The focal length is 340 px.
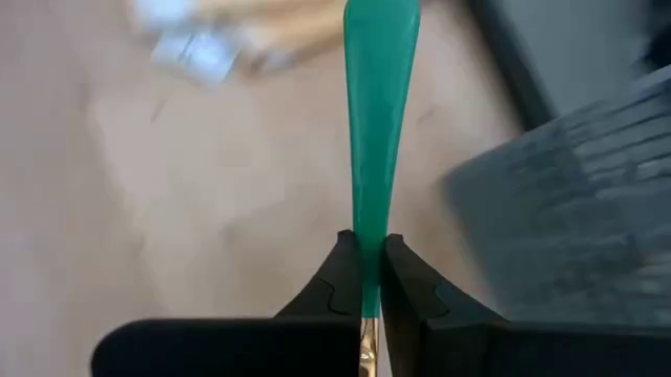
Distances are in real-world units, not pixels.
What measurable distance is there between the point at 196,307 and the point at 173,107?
12.7cm

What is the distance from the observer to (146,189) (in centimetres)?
20.7

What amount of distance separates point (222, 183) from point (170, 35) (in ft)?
0.341

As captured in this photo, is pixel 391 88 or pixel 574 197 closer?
pixel 391 88

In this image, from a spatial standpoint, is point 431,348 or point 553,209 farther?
point 553,209

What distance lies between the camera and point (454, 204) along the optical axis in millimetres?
257

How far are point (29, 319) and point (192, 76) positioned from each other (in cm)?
16.7

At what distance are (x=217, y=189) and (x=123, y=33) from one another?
0.395 ft

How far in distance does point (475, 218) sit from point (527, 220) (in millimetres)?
44

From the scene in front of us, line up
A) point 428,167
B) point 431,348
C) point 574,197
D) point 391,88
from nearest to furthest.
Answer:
point 431,348
point 391,88
point 574,197
point 428,167

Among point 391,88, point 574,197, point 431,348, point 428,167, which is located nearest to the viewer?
point 431,348

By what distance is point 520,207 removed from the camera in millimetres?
202

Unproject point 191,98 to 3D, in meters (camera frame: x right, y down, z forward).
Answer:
(-0.096, -0.060, 0.225)

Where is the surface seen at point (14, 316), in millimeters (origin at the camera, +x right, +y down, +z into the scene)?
(-170, 68, 178)

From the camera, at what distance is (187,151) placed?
8.57 inches

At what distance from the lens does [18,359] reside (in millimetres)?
175

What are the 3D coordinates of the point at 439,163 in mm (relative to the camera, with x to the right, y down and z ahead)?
(82, -20, 265)

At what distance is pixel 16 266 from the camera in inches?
7.18

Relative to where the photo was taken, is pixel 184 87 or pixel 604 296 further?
pixel 184 87

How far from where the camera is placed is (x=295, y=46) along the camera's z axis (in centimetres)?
24.3

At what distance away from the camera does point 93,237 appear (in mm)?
194

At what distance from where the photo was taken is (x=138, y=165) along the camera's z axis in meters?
0.208

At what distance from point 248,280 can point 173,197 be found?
70 millimetres
